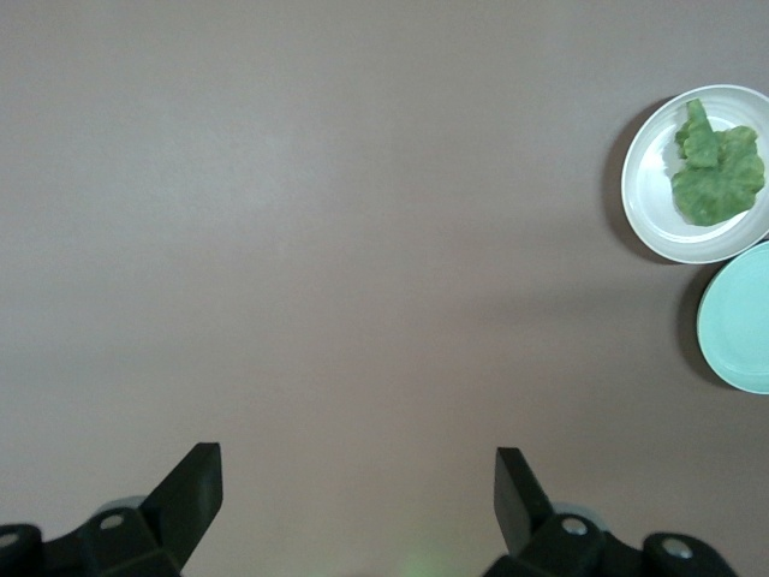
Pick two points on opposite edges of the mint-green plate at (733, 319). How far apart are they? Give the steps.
Real size: about 15.8 cm
Edges: (733, 260), (733, 385)
Size in pixels = 385 - 260 = 125 px
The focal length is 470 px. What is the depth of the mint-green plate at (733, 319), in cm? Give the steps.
Depth = focal length * real size / size in pixels = 470 * 15.8 / 125 = 59.4 cm
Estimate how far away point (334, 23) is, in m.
0.53
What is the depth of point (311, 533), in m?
0.66
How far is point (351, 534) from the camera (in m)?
0.66
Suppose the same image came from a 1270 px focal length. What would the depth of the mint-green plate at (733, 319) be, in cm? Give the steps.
Depth = focal length * real size / size in pixels = 1270 * 15.8 / 125 = 160.5 cm
